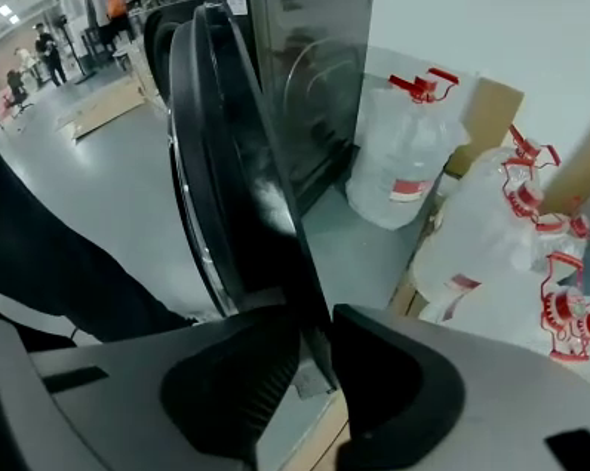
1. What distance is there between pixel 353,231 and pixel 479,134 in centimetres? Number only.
71.2
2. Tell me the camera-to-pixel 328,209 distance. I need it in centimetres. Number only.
84.3
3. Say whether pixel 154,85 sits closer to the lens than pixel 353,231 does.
no
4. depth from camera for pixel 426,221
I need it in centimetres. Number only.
80.2
